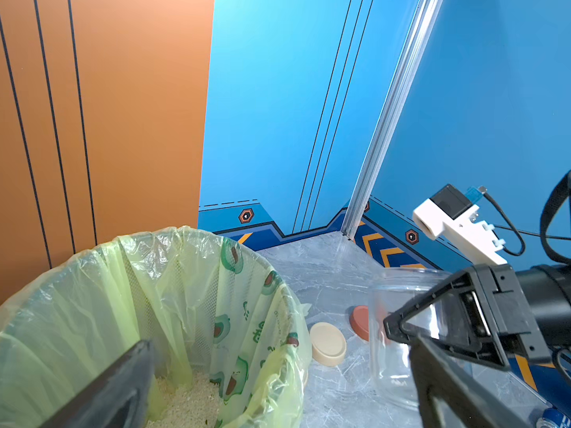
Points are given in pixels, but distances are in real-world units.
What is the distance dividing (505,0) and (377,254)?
727 mm

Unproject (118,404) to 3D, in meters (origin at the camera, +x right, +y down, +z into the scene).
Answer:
(-0.046, 0.048, 0.074)

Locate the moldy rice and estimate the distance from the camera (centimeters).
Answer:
(185, 413), 37.6 centimeters

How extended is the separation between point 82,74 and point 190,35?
178 mm

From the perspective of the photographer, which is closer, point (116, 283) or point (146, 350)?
point (146, 350)

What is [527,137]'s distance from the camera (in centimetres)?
59.8

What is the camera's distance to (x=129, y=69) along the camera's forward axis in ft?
1.38

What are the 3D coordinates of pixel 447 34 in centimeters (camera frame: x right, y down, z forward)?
(43.2, -45.1, 69.0)

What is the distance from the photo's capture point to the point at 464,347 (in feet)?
0.67

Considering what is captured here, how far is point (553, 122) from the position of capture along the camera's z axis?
22.11 inches

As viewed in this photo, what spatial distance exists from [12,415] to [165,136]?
0.42 meters

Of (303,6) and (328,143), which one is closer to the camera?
(303,6)

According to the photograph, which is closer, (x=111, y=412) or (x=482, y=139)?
(x=111, y=412)

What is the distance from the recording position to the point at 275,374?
22.0cm

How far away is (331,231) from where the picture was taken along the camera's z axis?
3.326ft

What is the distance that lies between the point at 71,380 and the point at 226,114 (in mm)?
465

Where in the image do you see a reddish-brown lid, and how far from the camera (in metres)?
(361, 322), 0.624 metres

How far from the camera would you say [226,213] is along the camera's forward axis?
681 mm

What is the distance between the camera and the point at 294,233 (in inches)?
34.99
